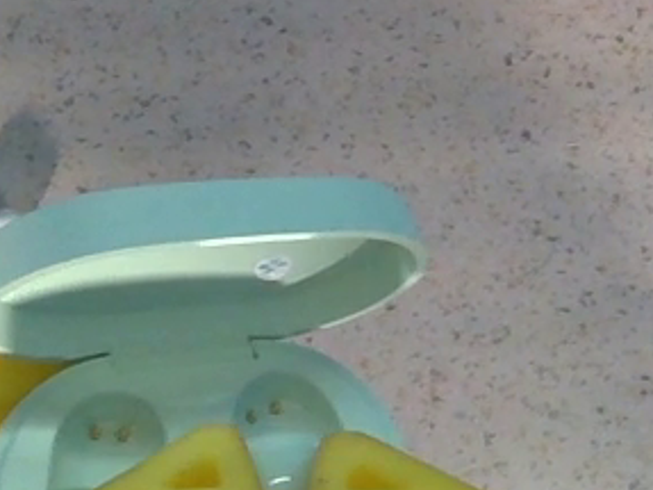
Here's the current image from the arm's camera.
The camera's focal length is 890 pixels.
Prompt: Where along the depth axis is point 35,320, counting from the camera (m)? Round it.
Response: 0.12 metres from the camera.

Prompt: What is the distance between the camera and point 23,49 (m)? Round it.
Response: Depth: 0.34 metres.

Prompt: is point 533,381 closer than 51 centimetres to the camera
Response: yep

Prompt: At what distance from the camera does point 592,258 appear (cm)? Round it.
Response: About 35 centimetres from the camera.

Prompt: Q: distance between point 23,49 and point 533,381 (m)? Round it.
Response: It's about 0.23 metres.

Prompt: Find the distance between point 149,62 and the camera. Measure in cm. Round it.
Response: About 34 centimetres.

